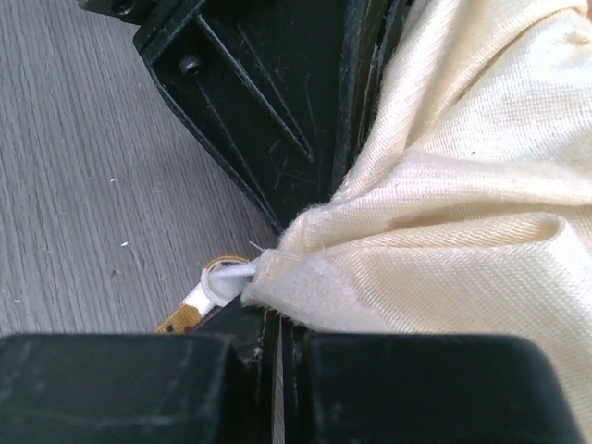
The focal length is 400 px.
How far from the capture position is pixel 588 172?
0.266 ft

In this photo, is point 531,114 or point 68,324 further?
point 68,324

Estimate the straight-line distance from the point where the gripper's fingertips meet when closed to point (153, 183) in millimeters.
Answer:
97

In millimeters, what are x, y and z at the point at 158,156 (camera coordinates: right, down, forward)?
(-74, -35, 212)

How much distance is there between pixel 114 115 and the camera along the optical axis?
0.699ft

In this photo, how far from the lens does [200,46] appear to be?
0.109 metres

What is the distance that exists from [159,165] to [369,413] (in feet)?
0.662

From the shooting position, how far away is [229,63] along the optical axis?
11.0cm

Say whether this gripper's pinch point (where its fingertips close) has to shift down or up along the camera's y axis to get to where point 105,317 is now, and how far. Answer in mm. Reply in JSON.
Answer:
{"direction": "down", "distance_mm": 26}

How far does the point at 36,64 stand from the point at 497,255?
0.793 feet

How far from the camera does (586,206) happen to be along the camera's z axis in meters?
0.079

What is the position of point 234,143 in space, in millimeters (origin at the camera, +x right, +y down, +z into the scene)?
(-18, -23, 119)

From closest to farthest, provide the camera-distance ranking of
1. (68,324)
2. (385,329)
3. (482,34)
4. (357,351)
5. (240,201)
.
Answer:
(357,351) < (385,329) < (482,34) < (68,324) < (240,201)

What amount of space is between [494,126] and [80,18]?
0.238m

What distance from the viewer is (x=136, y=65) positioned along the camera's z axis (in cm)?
22.8

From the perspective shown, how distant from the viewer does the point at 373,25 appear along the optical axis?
0.317 feet

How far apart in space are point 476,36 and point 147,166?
0.542 ft

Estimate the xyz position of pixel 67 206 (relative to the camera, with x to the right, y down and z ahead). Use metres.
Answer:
(-0.111, -0.007, 0.190)

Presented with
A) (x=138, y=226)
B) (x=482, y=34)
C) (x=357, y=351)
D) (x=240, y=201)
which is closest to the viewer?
(x=357, y=351)

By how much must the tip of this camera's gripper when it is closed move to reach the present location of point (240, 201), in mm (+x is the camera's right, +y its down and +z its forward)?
(-24, -29, 68)

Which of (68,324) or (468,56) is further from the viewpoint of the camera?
(68,324)

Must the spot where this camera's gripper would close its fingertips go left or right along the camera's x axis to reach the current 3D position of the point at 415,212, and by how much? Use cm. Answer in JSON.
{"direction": "right", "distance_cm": 3.2}

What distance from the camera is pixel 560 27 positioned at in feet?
0.299

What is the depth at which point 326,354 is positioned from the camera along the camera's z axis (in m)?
0.034

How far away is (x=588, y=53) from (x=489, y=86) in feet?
0.066

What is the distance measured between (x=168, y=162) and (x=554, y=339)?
0.626 ft

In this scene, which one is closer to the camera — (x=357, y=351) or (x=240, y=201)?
(x=357, y=351)
